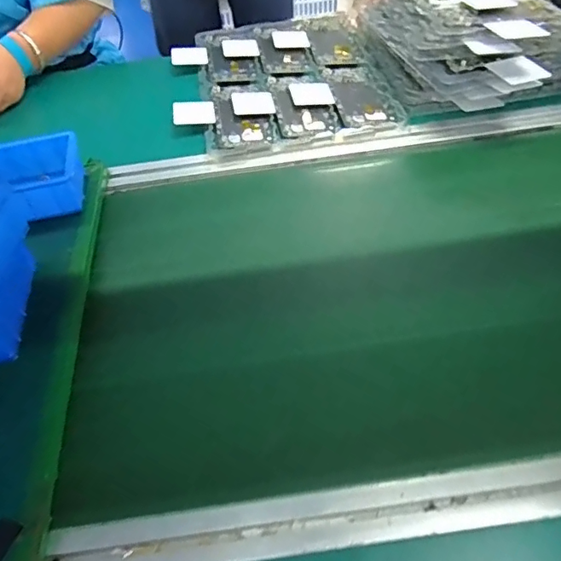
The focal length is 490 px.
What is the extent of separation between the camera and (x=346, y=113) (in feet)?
2.202

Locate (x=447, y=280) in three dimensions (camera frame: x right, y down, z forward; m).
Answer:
(0.165, 0.000, 0.483)

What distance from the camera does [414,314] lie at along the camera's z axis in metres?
0.476

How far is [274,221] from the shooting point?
58.1cm

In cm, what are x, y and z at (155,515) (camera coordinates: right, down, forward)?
(-9.9, 18.7, 38.7)

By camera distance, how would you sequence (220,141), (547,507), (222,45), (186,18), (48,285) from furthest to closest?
1. (186,18)
2. (222,45)
3. (220,141)
4. (48,285)
5. (547,507)

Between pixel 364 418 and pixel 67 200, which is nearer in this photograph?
pixel 364 418

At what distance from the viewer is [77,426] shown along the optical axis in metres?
0.427

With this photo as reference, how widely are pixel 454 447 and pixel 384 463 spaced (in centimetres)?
6.5

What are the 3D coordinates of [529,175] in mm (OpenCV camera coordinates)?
(304, -129, 596)

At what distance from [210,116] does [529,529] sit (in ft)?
1.976

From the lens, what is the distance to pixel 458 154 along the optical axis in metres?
0.633

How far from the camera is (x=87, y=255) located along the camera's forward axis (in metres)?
0.551

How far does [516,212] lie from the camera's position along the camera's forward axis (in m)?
0.570

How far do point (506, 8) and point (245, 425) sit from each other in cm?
59.7

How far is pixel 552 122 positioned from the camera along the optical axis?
0.660 meters

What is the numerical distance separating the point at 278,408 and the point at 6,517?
9.02 inches

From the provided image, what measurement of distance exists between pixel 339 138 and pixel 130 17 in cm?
139.9

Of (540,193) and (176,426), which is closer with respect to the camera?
(176,426)

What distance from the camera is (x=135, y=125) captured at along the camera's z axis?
912 millimetres

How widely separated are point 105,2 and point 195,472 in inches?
32.17

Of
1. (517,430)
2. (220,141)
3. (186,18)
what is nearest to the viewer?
(517,430)
